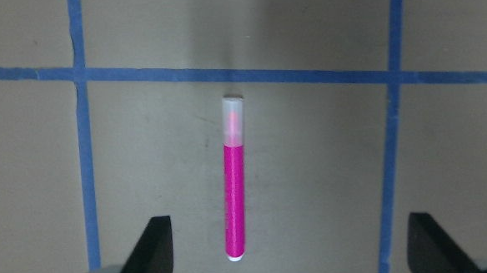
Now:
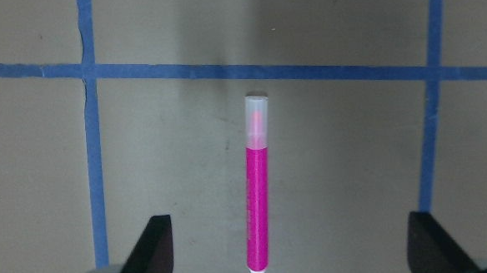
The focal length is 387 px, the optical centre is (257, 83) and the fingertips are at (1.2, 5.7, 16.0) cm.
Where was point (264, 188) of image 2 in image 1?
[241, 183]
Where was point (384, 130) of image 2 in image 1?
[350, 129]
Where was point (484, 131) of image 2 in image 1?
[441, 130]
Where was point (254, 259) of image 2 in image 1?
[232, 246]
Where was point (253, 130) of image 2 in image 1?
[229, 129]
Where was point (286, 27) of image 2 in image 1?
[259, 35]
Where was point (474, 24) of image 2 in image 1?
[430, 33]
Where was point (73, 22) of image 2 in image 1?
[65, 29]
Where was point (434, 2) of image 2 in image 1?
[394, 13]
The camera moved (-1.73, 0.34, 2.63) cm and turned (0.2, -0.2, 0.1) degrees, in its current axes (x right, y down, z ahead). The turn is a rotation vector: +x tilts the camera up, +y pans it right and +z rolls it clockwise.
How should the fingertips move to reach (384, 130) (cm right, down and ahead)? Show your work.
Match in image 1: (350, 129)
Lens distortion: small
Without the rotation = (350, 129) rotated by (-0.2, 0.2, -0.1) degrees = (352, 130)
Parallax in x = 352 - 384 = -32 px
Pixels from centre = 352 - 257 = 95 px
Depth = (focal length * move right - pixels from centre * move ahead) / parallax = (387 * (-1.73) - 95 * 2.63) / (-32) = (-669.51 - 249.85) / (-32) = -919.36 / (-32) = 28.7 cm
Right of the camera = (x - centre x) * depth / focal length = (384 - 257) * 28.7 / 387 = 9.4 cm
Down from the camera = (y - centre y) * depth / focal length = (130 - 83) * 28.7 / 387 = 3.5 cm
From the fingertips = (right, down, depth) - fingertips = (9.4, 3.5, 28.7) - (1.2, 5.7, 16.0) = (8.2, -2.2, 12.7) cm
Would the fingertips close on that exact spot? no
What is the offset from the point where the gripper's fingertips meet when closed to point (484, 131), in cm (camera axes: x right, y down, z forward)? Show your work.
Match in image 1: (441, 130)
Lens distortion: small
Without the rotation = (441, 130) rotated by (-0.2, 0.2, -0.1) degrees = (443, 131)
Parallax in x = 443 - 484 = -41 px
Pixels from centre = 443 - 257 = 186 px
Depth = (focal length * move right - pixels from centre * move ahead) / parallax = (387 * (-1.73) - 186 * 2.63) / (-41) = (-669.51 - 489.18) / (-41) = -1158.69 / (-41) = 28.3 cm
Right of the camera = (x - centre x) * depth / focal length = (484 - 257) * 28.3 / 387 = 16.6 cm
Down from the camera = (y - centre y) * depth / focal length = (131 - 83) * 28.3 / 387 = 3.5 cm
From the fingertips = (right, down, depth) - fingertips = (16.6, 3.5, 28.3) - (1.2, 5.7, 16.0) = (15.4, -2.2, 12.3) cm
Would the fingertips close on that exact spot? no
